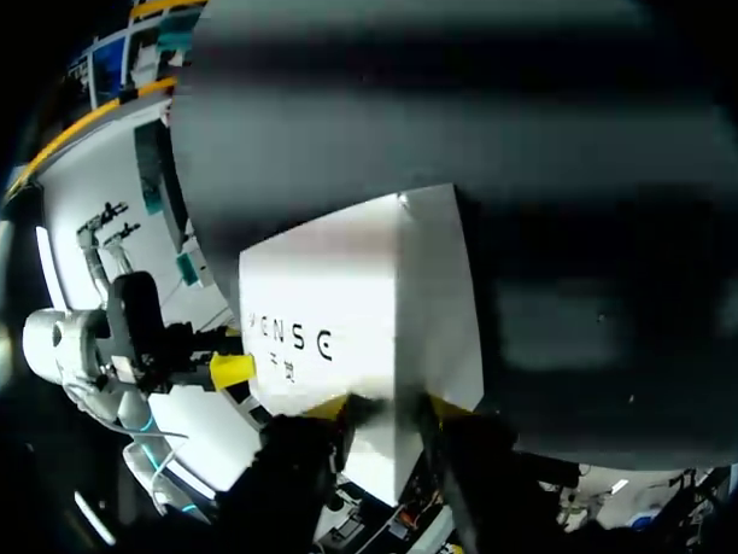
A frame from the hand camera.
(1) Work out whether pixel (275, 331) or pixel (388, 478) is the more distant one.
Solution: Pixel (275, 331) is farther.
(2) Work out whether pixel (462, 251) or pixel (251, 410) is the more distant one.
Solution: Pixel (251, 410) is farther.
(3) Depth estimate for pixel (495, 121), please.
Solution: It's roughly 82 millimeters from the lens.
(4) Determine whether pixel (404, 93) is located at a distance greater than 70 millimeters from the camera.
Solution: yes
